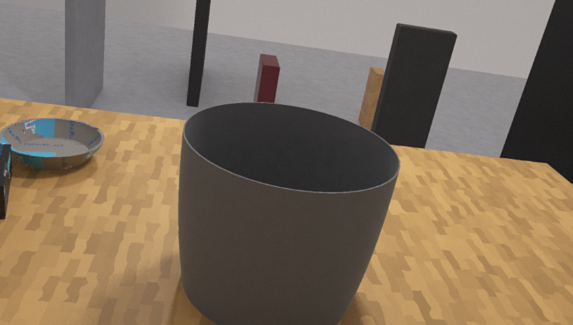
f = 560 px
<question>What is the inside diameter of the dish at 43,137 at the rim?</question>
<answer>approx. 12.1 cm</answer>
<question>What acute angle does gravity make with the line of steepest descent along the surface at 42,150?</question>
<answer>approx. 90°</answer>
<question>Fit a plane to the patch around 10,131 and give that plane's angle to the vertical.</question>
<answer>approx. 32°</answer>
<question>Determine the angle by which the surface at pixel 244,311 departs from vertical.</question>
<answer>approx. 8°</answer>
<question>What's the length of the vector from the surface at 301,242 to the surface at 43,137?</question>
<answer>approx. 49.3 cm</answer>
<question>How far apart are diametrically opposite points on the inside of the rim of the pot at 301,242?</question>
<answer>approx. 19.7 cm</answer>
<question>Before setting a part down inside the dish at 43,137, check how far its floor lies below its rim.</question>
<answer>approx. 2.2 cm</answer>
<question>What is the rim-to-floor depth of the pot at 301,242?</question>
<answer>approx. 15.5 cm</answer>
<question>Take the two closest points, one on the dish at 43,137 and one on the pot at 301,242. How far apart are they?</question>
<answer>approx. 20.5 cm</answer>
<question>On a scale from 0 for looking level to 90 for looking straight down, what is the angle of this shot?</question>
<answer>approx. 24°</answer>
